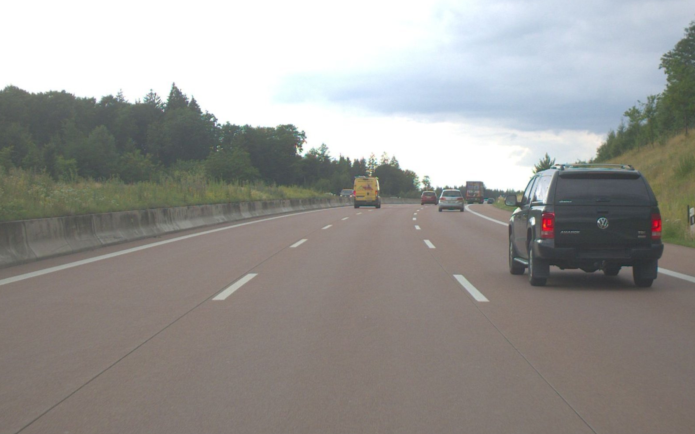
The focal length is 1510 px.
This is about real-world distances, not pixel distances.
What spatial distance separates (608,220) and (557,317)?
3.49m

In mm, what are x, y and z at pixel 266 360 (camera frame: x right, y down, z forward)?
(-696, 1234, 13052)

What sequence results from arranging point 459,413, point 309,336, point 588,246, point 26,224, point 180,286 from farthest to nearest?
point 26,224 → point 180,286 → point 588,246 → point 309,336 → point 459,413

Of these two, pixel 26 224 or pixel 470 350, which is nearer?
pixel 470 350

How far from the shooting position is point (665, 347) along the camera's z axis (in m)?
14.3

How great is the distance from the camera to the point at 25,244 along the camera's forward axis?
2868 centimetres

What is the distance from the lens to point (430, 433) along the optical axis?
9.24 metres

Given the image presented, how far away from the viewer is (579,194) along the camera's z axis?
20.7 metres

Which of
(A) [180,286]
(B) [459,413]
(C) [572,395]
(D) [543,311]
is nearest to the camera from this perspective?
(B) [459,413]

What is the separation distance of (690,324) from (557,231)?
3968mm

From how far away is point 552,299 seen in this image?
20.0 metres

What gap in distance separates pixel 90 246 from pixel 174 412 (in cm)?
2450

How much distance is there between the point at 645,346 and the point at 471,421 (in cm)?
508

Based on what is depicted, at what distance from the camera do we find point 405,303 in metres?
19.4

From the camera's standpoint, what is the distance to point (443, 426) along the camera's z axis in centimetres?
960

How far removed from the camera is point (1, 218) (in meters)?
27.8

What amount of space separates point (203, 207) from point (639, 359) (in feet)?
138

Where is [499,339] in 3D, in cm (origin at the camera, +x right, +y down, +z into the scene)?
(150, 121, 1491)

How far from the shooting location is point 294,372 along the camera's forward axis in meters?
12.2

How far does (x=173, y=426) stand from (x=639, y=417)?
3.07 meters

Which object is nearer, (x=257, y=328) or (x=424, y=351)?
(x=424, y=351)

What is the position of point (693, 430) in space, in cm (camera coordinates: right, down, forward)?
(216, 133, 944)
